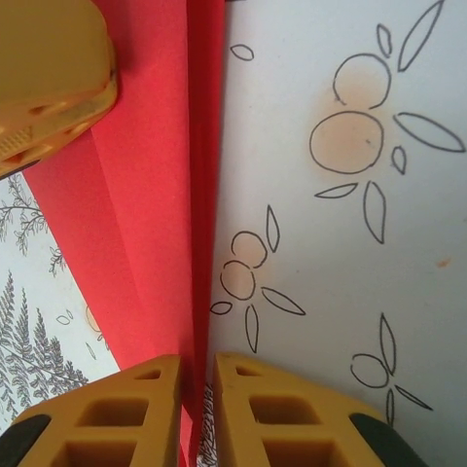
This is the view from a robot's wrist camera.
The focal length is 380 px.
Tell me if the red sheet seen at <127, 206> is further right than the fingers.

No

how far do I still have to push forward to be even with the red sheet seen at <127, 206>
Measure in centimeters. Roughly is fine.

Approx. 2 cm

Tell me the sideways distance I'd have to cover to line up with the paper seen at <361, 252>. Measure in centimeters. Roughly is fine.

Right 3 cm

